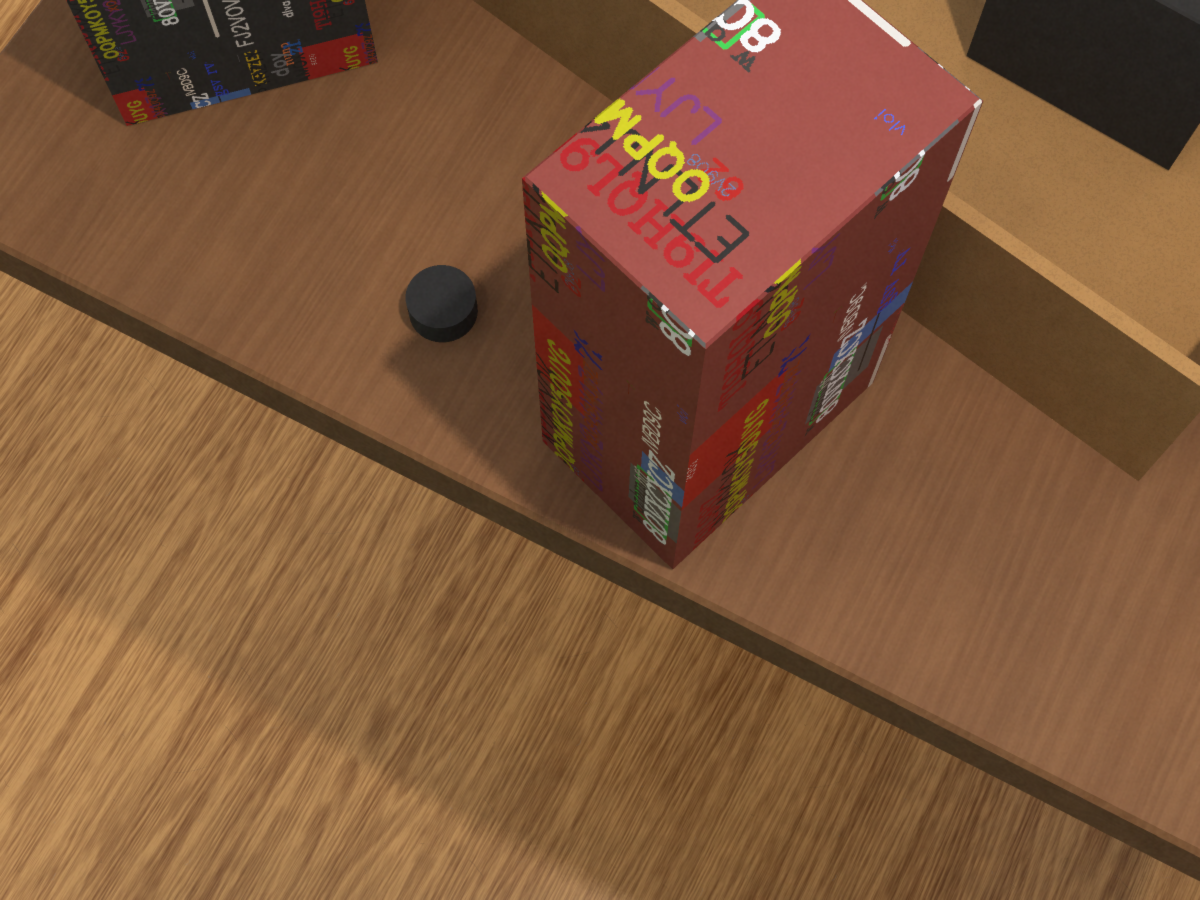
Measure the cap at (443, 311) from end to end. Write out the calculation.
Real span ≈ 2.7 cm
Edge pixels: (433, 266), (450, 340)
Span in pixels = √((450 − 433)² + (340 − 266)²) = 76 px
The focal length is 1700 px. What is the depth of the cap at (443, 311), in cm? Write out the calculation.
Depth = focal length × real span / span in pixels = 1700 × 2.7 / 76 = 60.4 cm
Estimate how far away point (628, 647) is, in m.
1.33
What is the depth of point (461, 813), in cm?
128.8
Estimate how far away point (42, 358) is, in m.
1.42
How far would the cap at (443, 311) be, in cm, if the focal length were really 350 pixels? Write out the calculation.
Depth = focal length × real span / span in pixels = 350 × 2.7 / 76 = 12.4 cm
